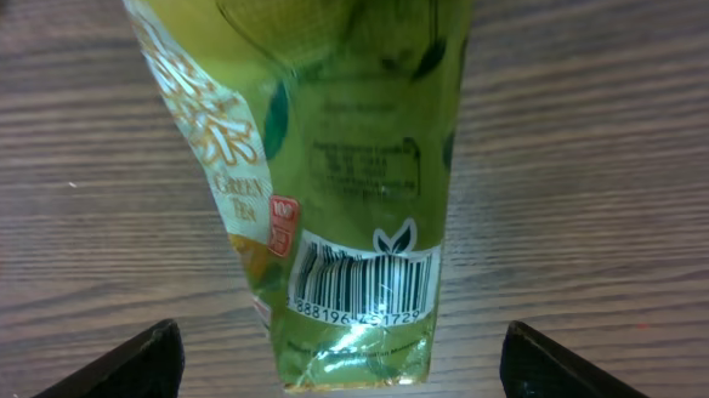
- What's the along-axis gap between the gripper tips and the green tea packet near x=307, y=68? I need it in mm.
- 7 mm.
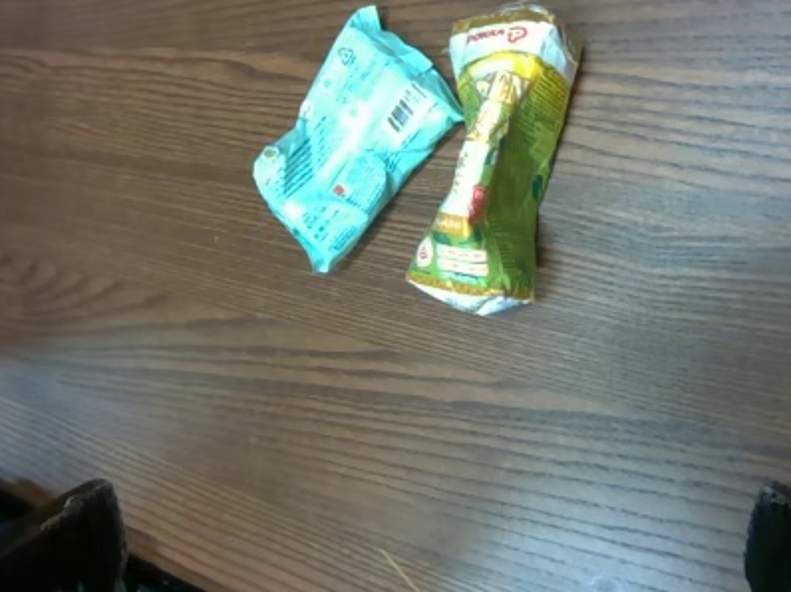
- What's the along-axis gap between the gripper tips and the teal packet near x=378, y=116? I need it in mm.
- 268 mm.
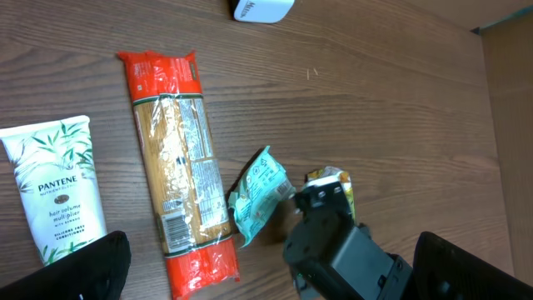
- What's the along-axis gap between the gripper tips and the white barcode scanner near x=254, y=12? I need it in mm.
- 379 mm.
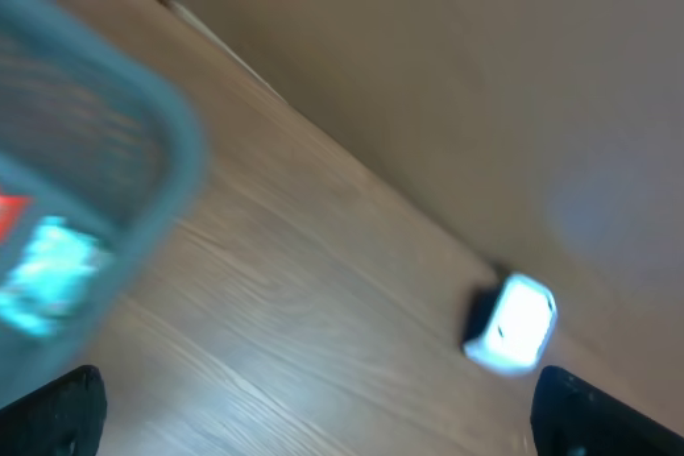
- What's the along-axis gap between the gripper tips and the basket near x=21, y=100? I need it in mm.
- 313 mm.
